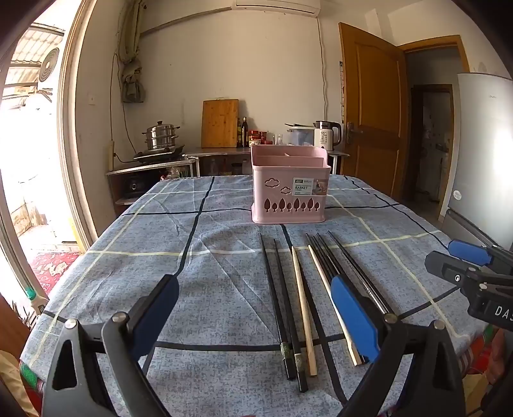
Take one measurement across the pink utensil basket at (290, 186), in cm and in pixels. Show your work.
Real span ≈ 14.0 cm
Edges: (252, 184), (328, 183)
Span in pixels = √((328 - 252)² + (184 - 183)²) = 76 px
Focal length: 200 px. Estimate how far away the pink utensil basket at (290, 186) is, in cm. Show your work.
Distance from the camera = focal length · real span / span in pixels = 200 · 14.0 / 76 = 36.8 cm
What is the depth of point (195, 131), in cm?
156.1
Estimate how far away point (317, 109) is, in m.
1.551
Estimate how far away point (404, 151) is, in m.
1.415
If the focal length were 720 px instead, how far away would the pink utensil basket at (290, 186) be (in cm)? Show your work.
Distance from the camera = focal length · real span / span in pixels = 720 · 14.0 / 76 = 132.6 cm
